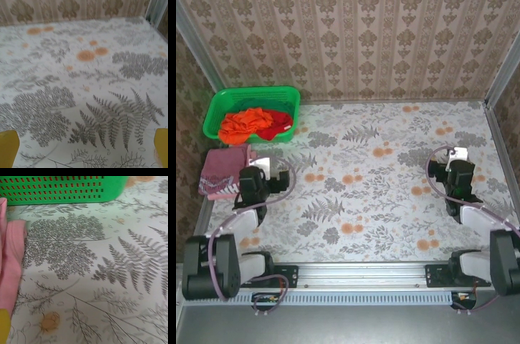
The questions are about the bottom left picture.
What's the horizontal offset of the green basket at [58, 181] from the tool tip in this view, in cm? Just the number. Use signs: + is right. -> -4.2
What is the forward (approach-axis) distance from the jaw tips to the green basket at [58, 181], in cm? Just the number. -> 16.4
